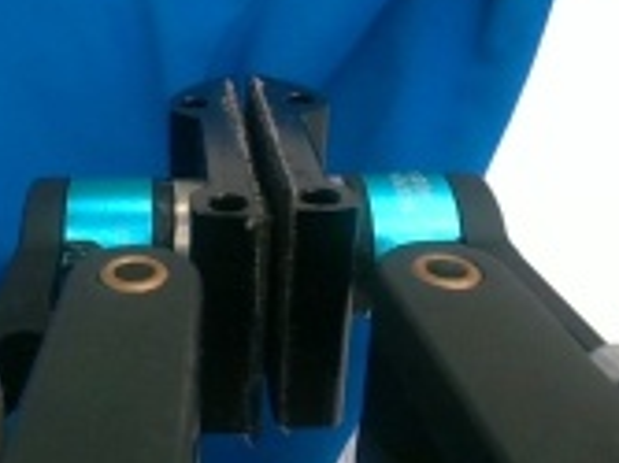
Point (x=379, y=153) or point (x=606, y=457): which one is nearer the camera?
point (x=606, y=457)
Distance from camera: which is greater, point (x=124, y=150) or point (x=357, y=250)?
point (x=124, y=150)
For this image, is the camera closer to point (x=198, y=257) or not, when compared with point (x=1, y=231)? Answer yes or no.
Yes.
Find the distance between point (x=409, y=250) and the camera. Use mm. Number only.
79
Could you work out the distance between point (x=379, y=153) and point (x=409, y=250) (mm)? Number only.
67
